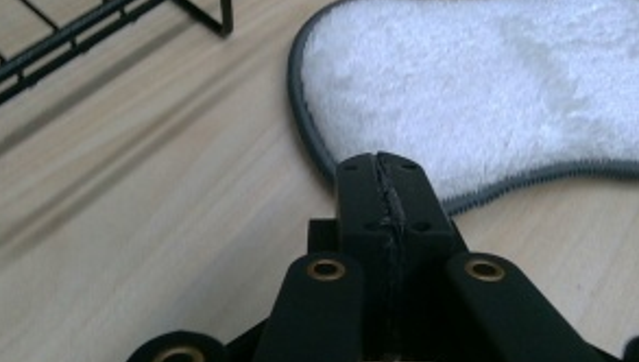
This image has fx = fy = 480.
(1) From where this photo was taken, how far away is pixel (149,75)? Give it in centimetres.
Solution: 17.7 centimetres or so.
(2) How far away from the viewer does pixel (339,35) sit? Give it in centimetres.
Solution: It's 16.9 centimetres away.
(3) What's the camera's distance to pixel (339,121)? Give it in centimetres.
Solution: Pixel (339,121) sits about 15.6 centimetres away.
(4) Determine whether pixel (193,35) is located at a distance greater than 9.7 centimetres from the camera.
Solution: yes
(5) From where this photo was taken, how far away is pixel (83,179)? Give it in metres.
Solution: It's about 0.156 metres away.
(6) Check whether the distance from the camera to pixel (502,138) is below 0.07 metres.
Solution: no
